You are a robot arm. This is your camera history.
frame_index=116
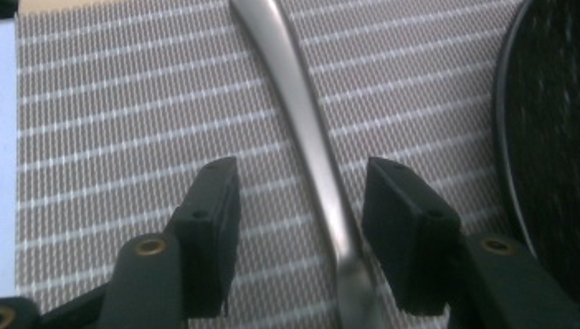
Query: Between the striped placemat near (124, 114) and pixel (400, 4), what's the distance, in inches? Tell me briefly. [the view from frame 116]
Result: Around 4.4 inches, point to point.
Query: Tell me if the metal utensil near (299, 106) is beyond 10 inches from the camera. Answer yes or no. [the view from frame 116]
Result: no
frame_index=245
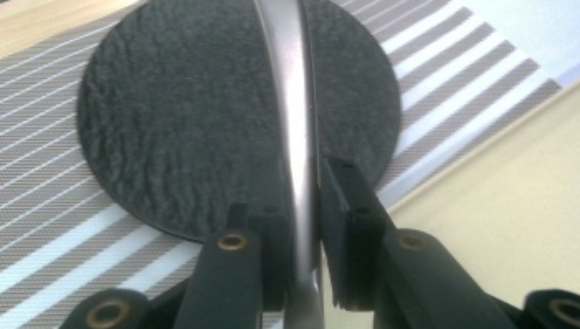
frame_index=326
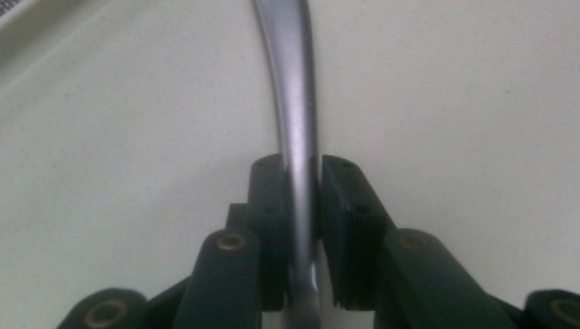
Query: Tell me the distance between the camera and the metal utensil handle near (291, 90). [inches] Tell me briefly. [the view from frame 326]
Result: 4.1 inches, roughly.
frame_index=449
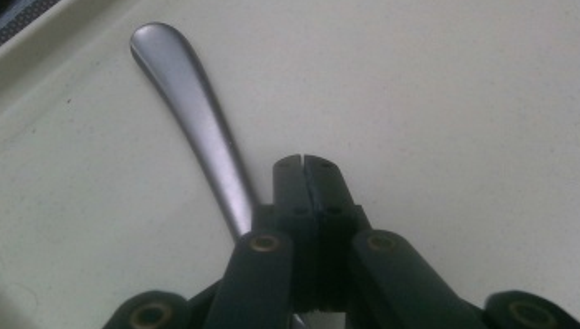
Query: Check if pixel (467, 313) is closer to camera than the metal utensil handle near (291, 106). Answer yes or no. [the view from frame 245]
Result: yes
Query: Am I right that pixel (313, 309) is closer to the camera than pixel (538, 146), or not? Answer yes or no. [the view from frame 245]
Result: yes
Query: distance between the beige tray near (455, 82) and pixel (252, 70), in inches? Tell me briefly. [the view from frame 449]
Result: Straight line: 2.9 inches.
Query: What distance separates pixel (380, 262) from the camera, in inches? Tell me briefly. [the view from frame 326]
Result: Depth: 2.9 inches.
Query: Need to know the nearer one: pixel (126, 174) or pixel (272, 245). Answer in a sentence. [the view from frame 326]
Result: The nearer one is pixel (272, 245).
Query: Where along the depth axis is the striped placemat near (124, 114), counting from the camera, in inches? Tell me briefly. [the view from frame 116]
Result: About 4.6 inches.
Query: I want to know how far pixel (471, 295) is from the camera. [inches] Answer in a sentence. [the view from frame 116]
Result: Pixel (471, 295) sits about 2.5 inches away.
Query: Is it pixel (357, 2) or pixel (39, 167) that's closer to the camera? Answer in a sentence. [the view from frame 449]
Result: Pixel (39, 167) is closest.
